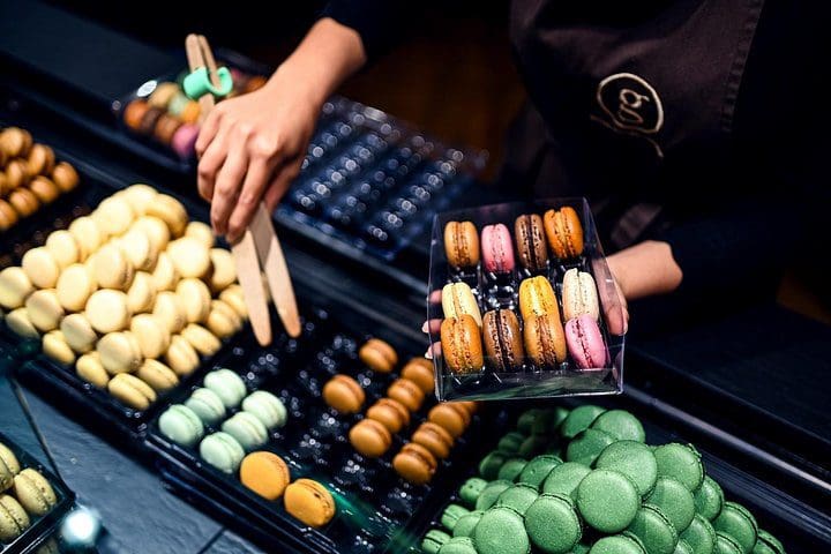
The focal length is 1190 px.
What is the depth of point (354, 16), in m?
1.068
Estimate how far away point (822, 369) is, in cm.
99.3
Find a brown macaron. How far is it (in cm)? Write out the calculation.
Location: (502, 341)
Edges: (498, 309), (507, 371)
Size in pixels = sqrt((507 - 498)**2 + (371 - 309)**2) = 63 px
Physical size ~ 4.4 cm
Distance from the camera = focal length * physical size / size in pixels = 1190 * 4.4 / 63 = 83.1 cm
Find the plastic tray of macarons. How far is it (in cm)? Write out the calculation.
Location: (524, 302)
Edges: (476, 208), (570, 395)
Size in pixels = sqrt((570 - 476)**2 + (395 - 208)**2) = 209 px
Physical size ~ 15.3 cm
Distance from the camera = focal length * physical size / size in pixels = 1190 * 15.3 / 209 = 87.1 cm
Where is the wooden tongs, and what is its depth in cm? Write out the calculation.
Location: (261, 224)
Edges: (196, 35), (291, 335)
Size in pixels = sqrt((291 - 196)**2 + (335 - 35)**2) = 315 px
Physical size ~ 26.8 cm
Distance from the camera = focal length * physical size / size in pixels = 1190 * 26.8 / 315 = 101.2 cm
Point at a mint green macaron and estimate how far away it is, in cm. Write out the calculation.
Location: (630, 463)
Edges: (606, 447), (657, 479)
Size in pixels = sqrt((657 - 606)**2 + (479 - 447)**2) = 60 px
Physical size ~ 4.1 cm
Distance from the camera = focal length * physical size / size in pixels = 1190 * 4.1 / 60 = 81.3 cm
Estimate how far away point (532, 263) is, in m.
0.917
